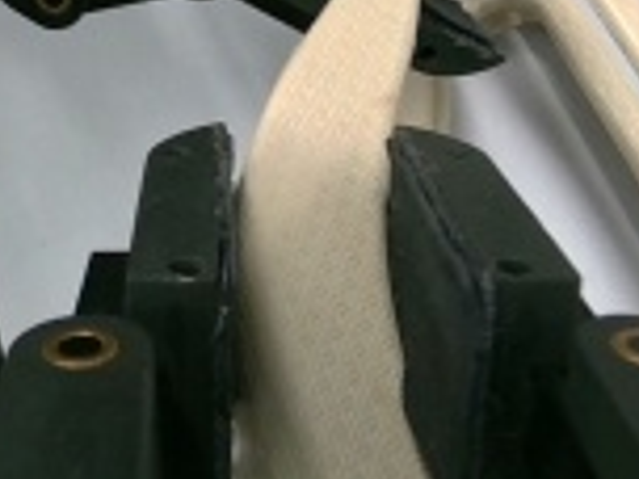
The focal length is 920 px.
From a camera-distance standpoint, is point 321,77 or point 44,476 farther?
point 321,77

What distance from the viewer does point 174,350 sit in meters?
0.074

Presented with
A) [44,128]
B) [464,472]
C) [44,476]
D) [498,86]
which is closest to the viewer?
[44,476]

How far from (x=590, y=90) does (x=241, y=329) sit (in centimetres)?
10.0

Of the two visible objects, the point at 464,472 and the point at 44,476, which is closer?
the point at 44,476

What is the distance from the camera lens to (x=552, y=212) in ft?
0.528

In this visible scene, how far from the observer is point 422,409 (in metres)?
0.085

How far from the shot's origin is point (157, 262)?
0.076 meters

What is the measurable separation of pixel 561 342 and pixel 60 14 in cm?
9.3

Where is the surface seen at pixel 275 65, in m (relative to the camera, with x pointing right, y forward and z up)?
(-0.009, 0.187, 0.036)

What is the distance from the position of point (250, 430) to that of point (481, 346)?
25mm

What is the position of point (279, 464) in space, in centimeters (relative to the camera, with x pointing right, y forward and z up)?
(-0.4, 8.7, -2.0)

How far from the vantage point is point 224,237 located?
83 mm

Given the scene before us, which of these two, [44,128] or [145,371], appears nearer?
[145,371]

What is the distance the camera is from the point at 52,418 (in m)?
0.061

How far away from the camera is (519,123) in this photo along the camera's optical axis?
0.168 m

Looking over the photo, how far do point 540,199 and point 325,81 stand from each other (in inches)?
2.98

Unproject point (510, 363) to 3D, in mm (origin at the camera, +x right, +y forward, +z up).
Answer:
(15, 76, -10)

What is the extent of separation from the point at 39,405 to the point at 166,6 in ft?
0.503

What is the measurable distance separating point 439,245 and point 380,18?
37mm

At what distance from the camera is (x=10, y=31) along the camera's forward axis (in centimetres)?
21.1

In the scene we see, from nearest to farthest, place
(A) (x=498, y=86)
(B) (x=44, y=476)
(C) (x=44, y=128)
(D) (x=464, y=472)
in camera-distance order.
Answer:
1. (B) (x=44, y=476)
2. (D) (x=464, y=472)
3. (A) (x=498, y=86)
4. (C) (x=44, y=128)

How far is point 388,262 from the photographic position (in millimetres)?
92
